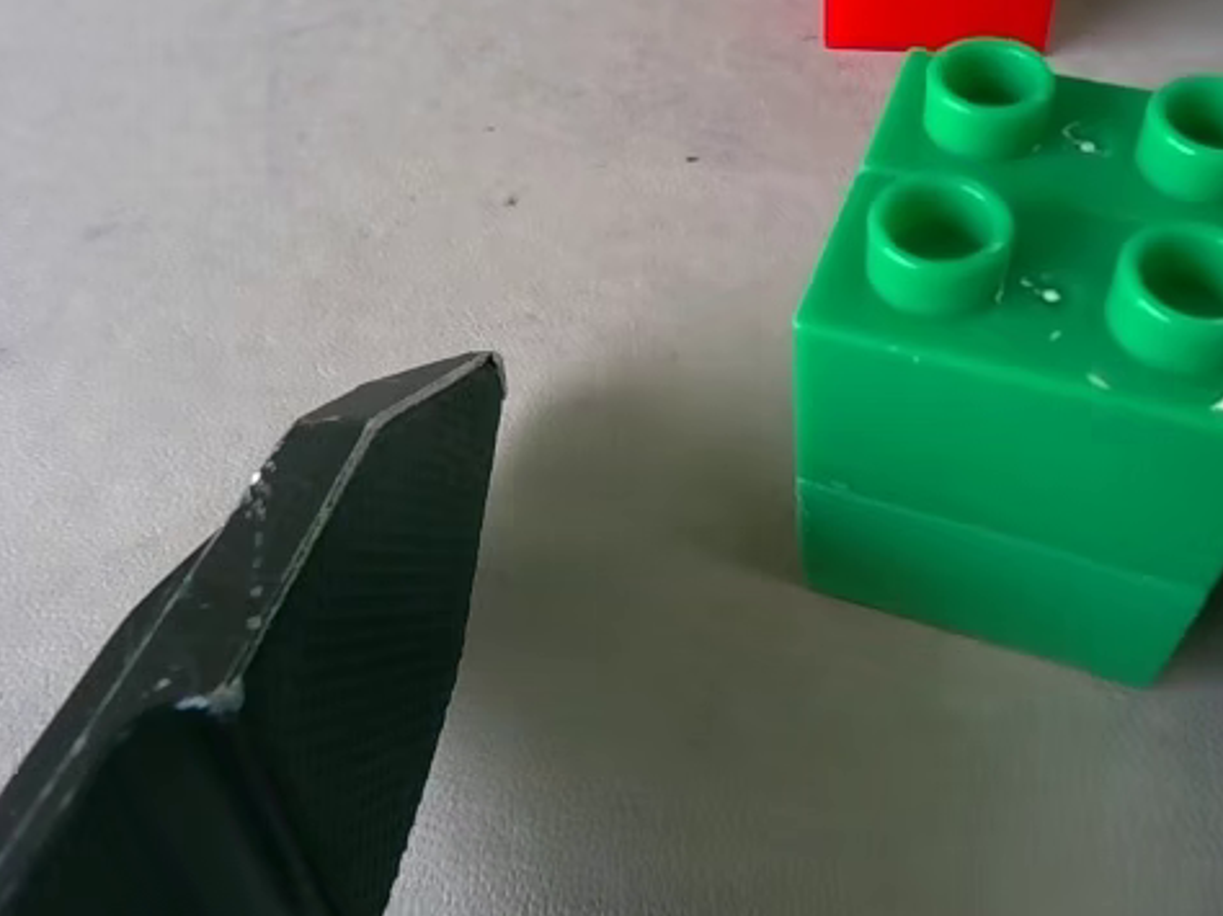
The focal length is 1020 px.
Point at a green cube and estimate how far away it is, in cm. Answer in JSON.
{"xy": [1048, 372], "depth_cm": 6.8}
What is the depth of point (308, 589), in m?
0.062
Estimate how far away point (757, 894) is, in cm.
7.9
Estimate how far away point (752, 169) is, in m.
0.132
